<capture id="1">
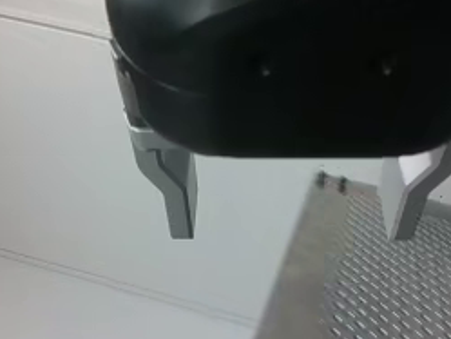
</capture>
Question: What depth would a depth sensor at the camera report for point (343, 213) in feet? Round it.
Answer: 2

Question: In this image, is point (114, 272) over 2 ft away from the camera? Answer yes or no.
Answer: yes

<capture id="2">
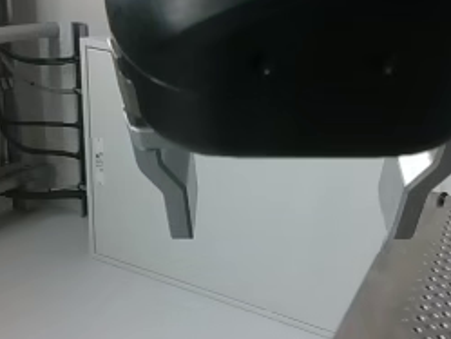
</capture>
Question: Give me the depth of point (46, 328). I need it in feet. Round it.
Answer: 5

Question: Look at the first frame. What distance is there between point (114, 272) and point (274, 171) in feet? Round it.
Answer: 2

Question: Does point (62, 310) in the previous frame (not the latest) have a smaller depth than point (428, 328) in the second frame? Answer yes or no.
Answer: no

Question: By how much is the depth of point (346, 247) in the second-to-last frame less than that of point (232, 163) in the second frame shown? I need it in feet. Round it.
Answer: 3

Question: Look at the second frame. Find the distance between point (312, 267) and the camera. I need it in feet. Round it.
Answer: 5

